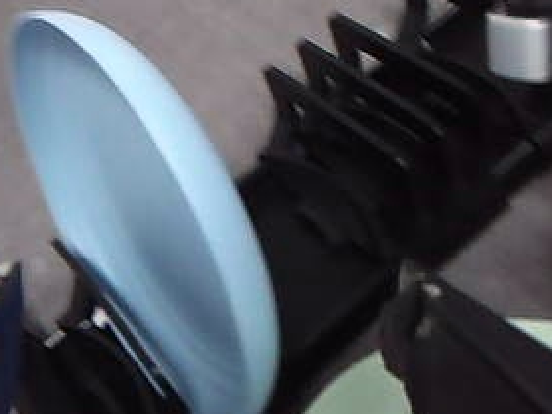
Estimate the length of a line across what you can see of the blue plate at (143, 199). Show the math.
Actual size ≈ 18.5 cm
Edges: (26, 14), (267, 400)
Size in pixels = sqrt((267 - 26)^2 + (400 - 14)^2) = 455 px
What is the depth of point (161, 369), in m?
0.403
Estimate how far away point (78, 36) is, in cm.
32.7
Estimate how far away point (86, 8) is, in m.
0.695
